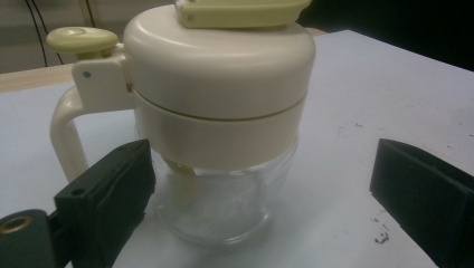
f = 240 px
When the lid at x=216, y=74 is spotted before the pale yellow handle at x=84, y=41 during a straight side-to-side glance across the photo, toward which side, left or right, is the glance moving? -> left
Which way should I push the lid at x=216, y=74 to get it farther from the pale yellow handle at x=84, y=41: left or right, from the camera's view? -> right
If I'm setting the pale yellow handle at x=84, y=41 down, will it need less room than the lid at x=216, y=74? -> yes
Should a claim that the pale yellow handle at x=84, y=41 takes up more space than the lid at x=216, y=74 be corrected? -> yes
